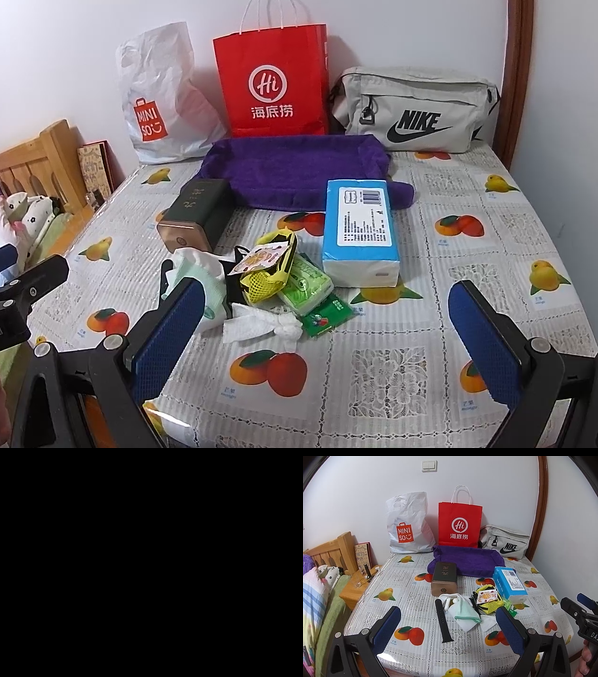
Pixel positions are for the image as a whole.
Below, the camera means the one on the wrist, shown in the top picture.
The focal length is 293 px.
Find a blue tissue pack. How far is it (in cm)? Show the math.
Pixel: (359, 230)
Opposite edges: (323, 234), (395, 234)
Apparent span = 395 - 323 = 72 px
Real span ≈ 8.6 cm
Distance = focal length · real span / apparent span = 293 · 8.6 / 72 = 35.0 cm
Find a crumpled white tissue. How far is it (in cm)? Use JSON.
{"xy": [259, 323], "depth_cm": 29.8}
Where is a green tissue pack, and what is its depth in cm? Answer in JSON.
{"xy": [309, 285], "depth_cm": 31.4}
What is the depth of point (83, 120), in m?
0.753
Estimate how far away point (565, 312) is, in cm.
26.9
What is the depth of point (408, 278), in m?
0.357
